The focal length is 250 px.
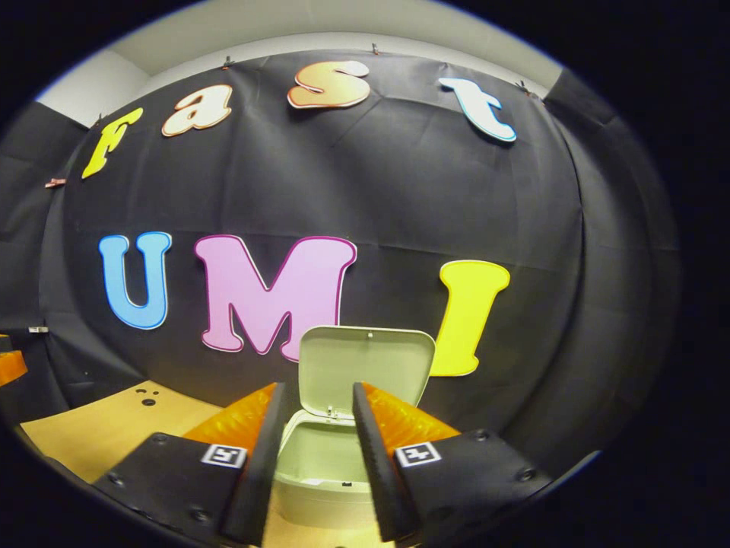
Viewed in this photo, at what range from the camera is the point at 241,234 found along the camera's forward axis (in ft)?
1.401

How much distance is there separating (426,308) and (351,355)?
204 millimetres

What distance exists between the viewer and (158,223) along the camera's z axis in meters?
0.402

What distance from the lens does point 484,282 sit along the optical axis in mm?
441

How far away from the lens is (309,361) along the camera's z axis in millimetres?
317

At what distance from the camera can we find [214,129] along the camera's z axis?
1.283 feet

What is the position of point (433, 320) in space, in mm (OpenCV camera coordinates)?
(136, 99, 460)

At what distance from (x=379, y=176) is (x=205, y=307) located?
1.558 feet

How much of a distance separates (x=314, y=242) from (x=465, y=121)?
470 millimetres

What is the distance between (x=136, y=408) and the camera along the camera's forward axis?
1.284 feet

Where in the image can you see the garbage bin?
[321,465]

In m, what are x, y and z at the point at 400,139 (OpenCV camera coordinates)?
(0.085, -0.302, 0.419)

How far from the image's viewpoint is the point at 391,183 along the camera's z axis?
16.86 inches

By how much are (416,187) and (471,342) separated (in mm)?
368

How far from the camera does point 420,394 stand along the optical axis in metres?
0.320
